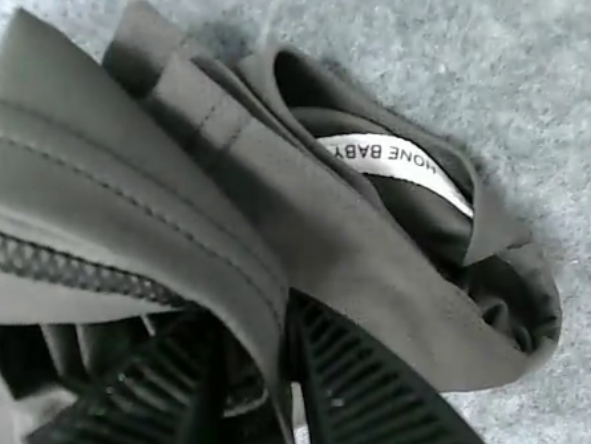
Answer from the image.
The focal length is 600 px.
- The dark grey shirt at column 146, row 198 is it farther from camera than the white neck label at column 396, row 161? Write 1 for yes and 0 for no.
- 0
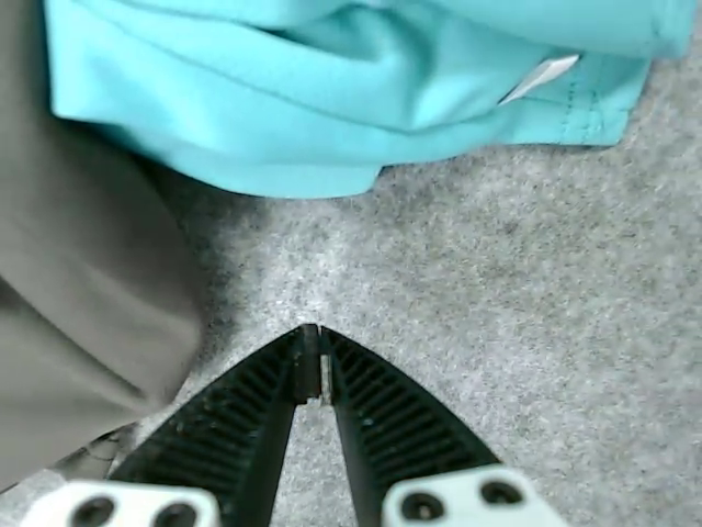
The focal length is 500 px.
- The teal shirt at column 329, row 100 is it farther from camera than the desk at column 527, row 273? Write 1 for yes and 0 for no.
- 0
